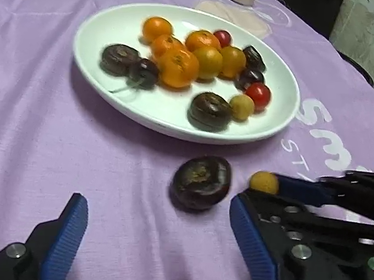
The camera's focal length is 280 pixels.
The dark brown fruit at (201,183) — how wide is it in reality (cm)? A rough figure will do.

About 4 cm, judging by the image.

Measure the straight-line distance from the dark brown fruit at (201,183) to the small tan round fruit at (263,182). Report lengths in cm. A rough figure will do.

Estimated: 5 cm.

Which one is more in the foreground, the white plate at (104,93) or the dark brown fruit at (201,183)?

I'd say the dark brown fruit.

